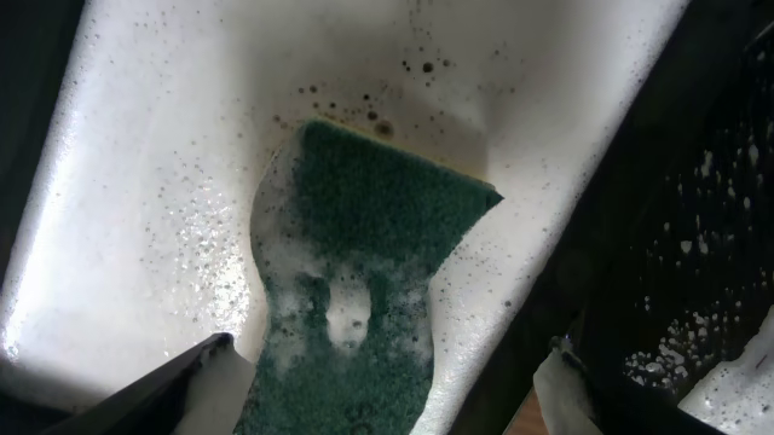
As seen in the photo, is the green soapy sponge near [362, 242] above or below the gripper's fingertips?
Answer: above
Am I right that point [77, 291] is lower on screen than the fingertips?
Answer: no
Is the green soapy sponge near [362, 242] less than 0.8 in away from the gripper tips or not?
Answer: no
